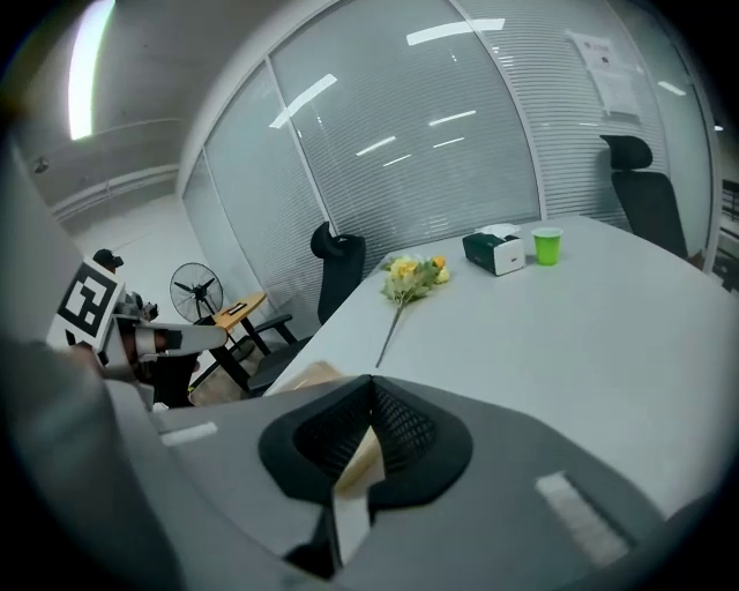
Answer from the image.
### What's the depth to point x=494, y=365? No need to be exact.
Approximately 186 millimetres

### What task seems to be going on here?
Probably handling items on the table, though it's unclear which

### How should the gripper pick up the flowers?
Gently, by the stem

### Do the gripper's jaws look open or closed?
They look closed, or nearly so

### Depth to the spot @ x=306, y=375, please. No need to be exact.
Approximately 245 millimetres

